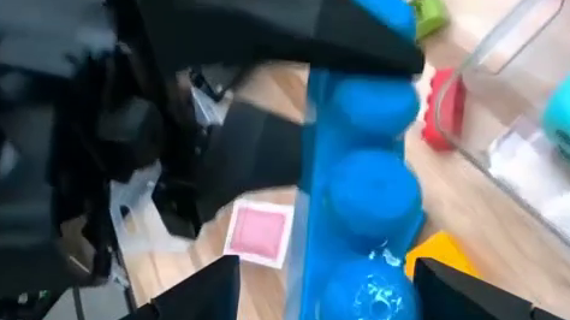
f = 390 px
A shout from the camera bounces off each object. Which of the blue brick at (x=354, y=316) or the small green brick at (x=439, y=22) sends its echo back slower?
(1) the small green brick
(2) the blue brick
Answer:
(1)
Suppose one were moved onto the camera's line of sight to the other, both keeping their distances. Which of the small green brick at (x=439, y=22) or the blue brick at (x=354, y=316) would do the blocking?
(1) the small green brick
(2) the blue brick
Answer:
(2)
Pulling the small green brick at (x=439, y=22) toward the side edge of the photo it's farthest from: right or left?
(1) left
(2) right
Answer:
(1)
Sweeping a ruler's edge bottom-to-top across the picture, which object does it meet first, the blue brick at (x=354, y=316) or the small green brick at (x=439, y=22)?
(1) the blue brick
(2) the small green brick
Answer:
(1)
